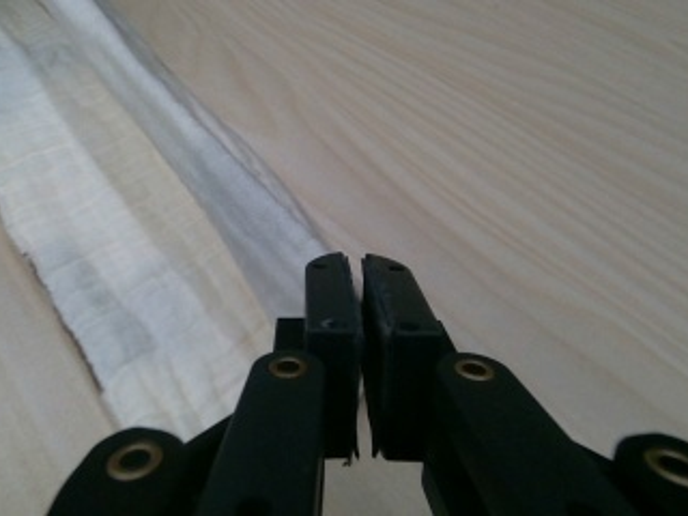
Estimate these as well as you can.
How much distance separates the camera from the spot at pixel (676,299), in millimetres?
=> 172
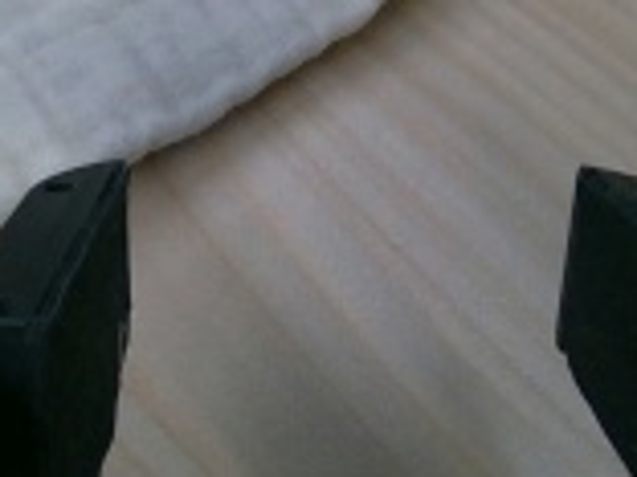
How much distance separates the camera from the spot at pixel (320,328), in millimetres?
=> 136
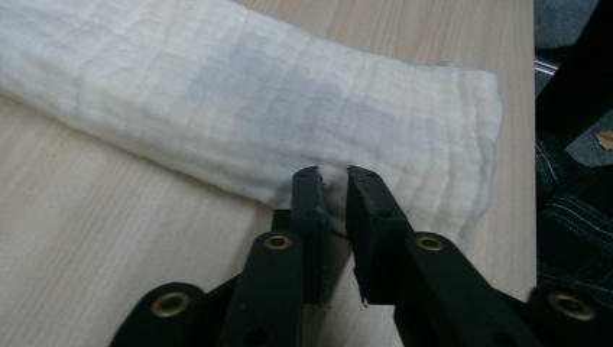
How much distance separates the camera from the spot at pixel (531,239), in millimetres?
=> 123
